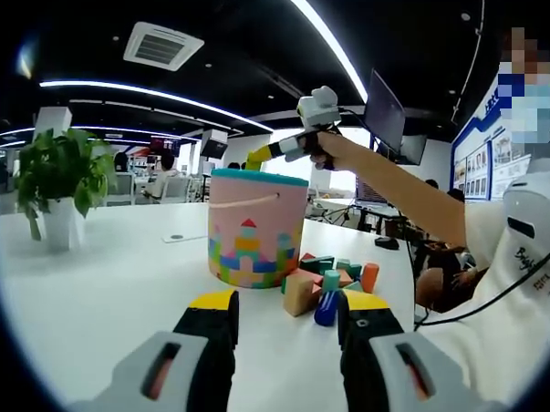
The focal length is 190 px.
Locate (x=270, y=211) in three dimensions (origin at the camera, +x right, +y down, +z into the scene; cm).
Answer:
(-0.7, 0.9, 30.6)

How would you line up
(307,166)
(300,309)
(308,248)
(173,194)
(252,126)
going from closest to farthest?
(300,309)
(308,248)
(173,194)
(307,166)
(252,126)

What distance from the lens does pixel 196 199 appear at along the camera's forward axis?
15.082 feet

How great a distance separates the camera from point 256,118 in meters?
5.214

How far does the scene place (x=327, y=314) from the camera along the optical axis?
0.227 m

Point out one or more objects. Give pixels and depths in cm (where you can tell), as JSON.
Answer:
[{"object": "blue block", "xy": [326, 309], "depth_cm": 23.3}, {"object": "toy bucket", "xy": [254, 228], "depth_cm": 30.6}, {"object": "white tabletop", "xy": [88, 297]}]

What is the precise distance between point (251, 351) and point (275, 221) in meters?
0.200

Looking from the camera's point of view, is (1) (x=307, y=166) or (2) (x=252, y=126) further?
(2) (x=252, y=126)

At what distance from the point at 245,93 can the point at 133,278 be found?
4438 mm

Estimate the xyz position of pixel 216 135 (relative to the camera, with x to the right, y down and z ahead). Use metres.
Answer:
(-1.895, -2.275, 5.710)

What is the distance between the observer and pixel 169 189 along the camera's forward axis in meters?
2.310

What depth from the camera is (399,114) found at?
3.368ft

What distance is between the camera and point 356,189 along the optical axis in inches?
38.53

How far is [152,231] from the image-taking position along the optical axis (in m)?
0.532

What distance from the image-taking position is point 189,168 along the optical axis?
5.826 metres

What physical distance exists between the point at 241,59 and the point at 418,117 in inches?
145.68

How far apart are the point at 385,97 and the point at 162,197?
259.4 cm

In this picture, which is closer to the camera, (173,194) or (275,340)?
(275,340)
